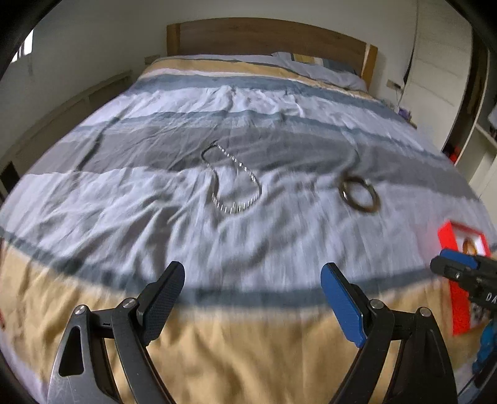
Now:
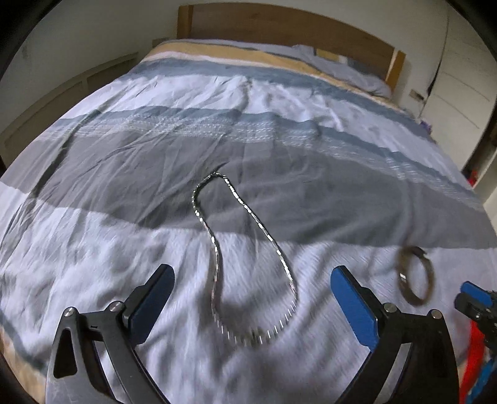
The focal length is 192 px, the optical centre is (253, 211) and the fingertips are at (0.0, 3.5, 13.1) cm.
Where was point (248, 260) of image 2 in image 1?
[232, 176]
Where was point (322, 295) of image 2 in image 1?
[276, 191]
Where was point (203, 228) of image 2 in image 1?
[207, 166]
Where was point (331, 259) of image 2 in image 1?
[283, 176]
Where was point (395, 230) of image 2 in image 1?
[336, 167]
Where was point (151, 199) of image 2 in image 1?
[175, 157]
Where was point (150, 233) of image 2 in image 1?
[176, 173]
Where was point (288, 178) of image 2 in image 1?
[257, 143]
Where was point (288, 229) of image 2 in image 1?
[256, 165]
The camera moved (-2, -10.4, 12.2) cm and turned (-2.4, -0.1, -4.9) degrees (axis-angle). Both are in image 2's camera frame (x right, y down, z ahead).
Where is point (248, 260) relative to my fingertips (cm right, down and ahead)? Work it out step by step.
Match in image 1: (232, 176)
Lens distortion: small
With the camera's turn undone = (232, 176) rotated by (2.4, 0.1, 4.9) degrees = (236, 166)
Disparity in y = 166 - 260 = -94 px
Pixels from centre = 166 - 211 = -45 px
Depth = (focal length * move down - pixels from centre * move ahead) / disparity = (192 * (-10.4) - (-45) * 12.2) / (-94) = (-1996.8 - (-549)) / (-94) = -1447.8 / (-94) = 15.4 cm
Right of the camera = (x - centre x) * depth / focal length = (248 - 253) * 15.4 / 192 = -0.4 cm
Down from the camera = (y - centre y) * depth / focal length = (260 - 211) * 15.4 / 192 = 3.9 cm
Offset = (right, down, depth) - fingertips = (-0.4, 3.9, 15.4) - (0.0, 3.5, 13.1) = (-0.4, 0.4, 2.3) cm
Is that point where the fingertips would close? no
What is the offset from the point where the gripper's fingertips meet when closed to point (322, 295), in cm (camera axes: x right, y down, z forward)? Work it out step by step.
Match in image 1: (276, 191)
Lens distortion: too large to triangulate
Depth ~ 13.8 cm
Right of the camera ~ 5.6 cm
Down from the camera ~ 6.8 cm
Offset = (right, down, depth) - fingertips = (5.6, 6.8, 13.8) - (0.0, 3.5, 13.1) = (5.6, 3.3, 0.7) cm
Is that point where the fingertips would close? no
